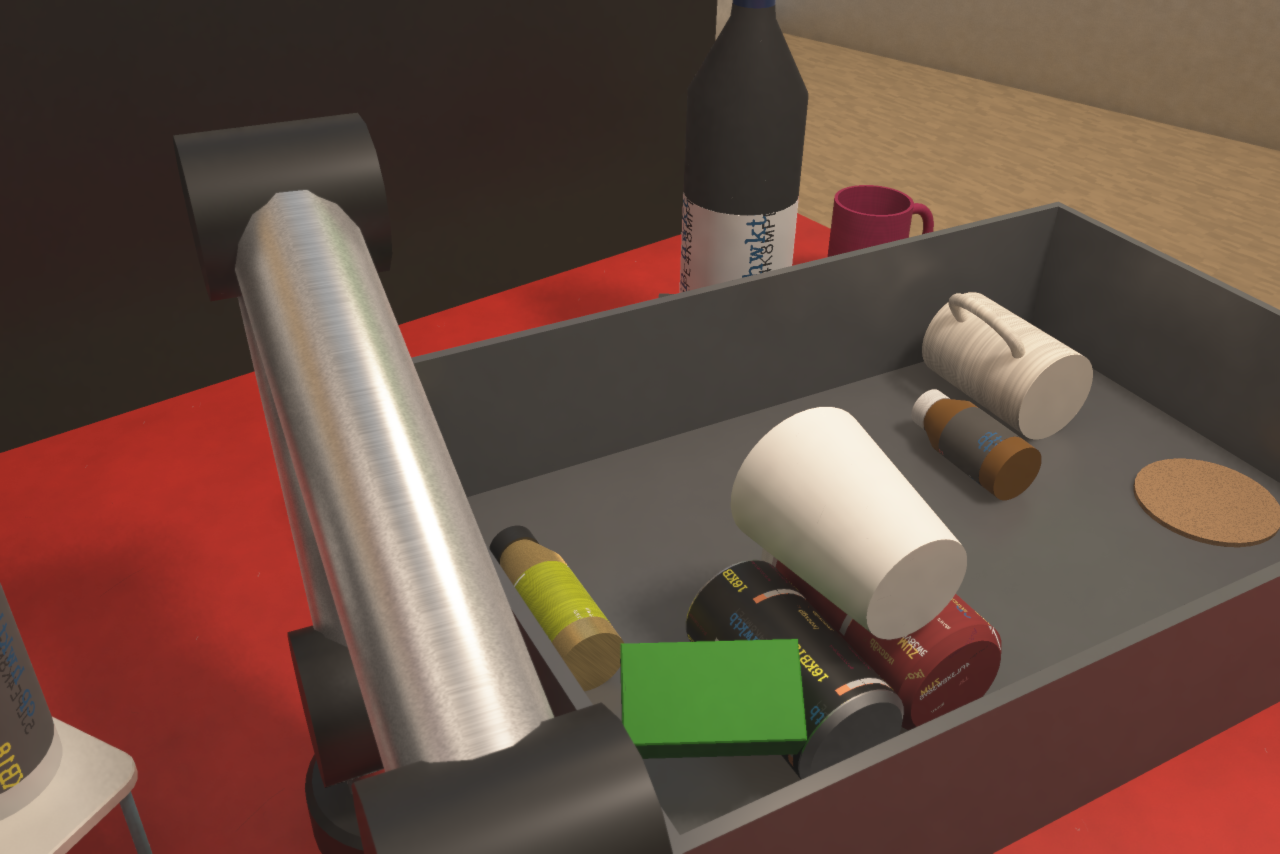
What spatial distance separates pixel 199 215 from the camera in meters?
0.48

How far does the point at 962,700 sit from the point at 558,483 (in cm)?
32.4

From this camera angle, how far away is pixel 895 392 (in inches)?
37.20

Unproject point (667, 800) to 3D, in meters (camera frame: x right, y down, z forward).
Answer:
(0.014, 0.195, 0.610)

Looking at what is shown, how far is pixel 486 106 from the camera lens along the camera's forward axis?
1.13 m

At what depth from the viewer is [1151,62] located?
12.514 ft

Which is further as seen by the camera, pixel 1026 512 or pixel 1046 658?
pixel 1026 512

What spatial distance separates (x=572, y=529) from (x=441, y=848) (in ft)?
1.55

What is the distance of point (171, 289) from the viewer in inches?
40.12

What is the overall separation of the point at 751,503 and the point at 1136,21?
3774mm

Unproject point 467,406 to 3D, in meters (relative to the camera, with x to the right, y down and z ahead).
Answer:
(-0.115, -0.014, 0.782)

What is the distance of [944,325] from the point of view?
0.92 m

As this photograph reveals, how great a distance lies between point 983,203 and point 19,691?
3136mm

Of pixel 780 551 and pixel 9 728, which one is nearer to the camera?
pixel 9 728

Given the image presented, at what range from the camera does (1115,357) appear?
956mm

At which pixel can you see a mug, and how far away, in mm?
(1007,365), 870 mm

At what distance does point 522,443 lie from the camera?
0.82m

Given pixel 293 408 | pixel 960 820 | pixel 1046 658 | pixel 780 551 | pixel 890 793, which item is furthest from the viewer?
pixel 1046 658
